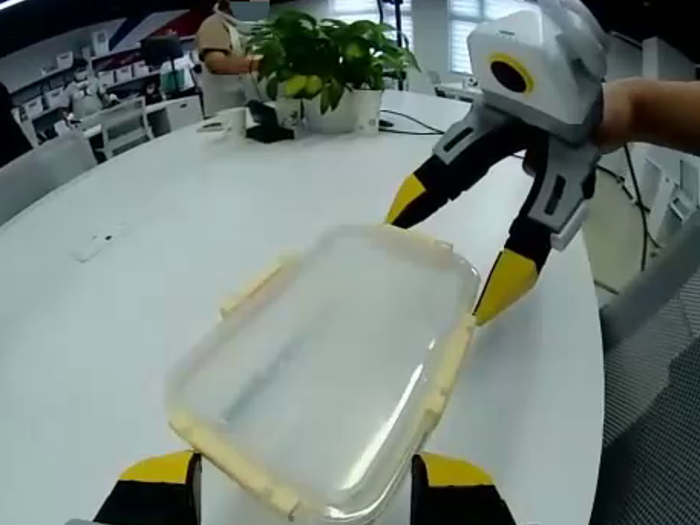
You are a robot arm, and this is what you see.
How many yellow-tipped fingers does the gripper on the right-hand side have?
Two
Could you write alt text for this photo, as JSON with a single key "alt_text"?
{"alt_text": "Grippers with yellow and black fingers around a clear plastic lid over a white surface, with leafy green plants in the background."}
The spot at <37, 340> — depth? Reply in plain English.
It's about 8.2 in away.
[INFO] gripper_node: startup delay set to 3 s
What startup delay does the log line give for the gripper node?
The log line gives a startup delay of 3 s.
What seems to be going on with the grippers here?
Two grippers seem to be handling a clear plastic lid with yellowish edges together.
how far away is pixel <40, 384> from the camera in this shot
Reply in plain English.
It's 6.6 in away.
